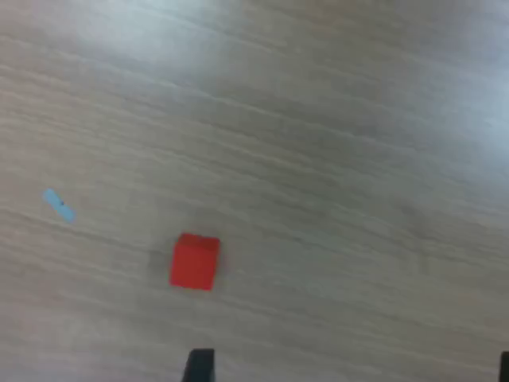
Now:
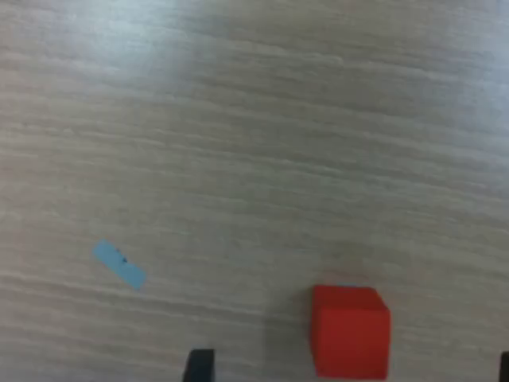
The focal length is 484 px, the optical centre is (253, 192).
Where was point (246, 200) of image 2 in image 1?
[143, 174]
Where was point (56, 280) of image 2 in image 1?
[18, 211]
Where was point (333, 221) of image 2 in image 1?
[198, 194]
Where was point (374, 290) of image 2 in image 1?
[218, 240]
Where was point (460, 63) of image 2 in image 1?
[283, 106]
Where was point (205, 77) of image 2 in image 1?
[124, 94]
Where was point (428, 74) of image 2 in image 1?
[263, 110]
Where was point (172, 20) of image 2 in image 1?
[106, 56]
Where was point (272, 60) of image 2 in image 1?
[167, 89]
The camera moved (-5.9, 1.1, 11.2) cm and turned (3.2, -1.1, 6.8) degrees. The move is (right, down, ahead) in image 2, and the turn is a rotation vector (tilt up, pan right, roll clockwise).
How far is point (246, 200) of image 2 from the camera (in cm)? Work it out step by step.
Match in image 1: (143, 174)
Lens distortion: small
With the camera's turn undone = (143, 174) rotated by (-3.2, 1.1, -6.8) degrees = (153, 214)
Shift in x = 153 - 246 = -93 px
Pixels from centre = 153 - 253 = -100 px
Depth = (focal length × move right - pixels from centre × move ahead) / shift = (484 × (-5.9) - (-100) × 11.2) / (-93) = (-2855.6 - (-1120)) / (-93) = -1735.6 / (-93) = 18.7 cm
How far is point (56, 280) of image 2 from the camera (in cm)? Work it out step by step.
Match in image 1: (18, 211)
Lens distortion: small
With the camera's turn undone = (18, 211) rotated by (-3.2, 1.1, -6.8) degrees = (34, 265)
Shift in x = 34 - 56 = -22 px
Pixels from centre = 34 - 253 = -219 px
Depth = (focal length × move right - pixels from centre × move ahead) / shift = (484 × (-5.9) - (-219) × 11.2) / (-22) = (-2855.6 - (-2452.8)) / (-22) = -402.8 / (-22) = 18.3 cm
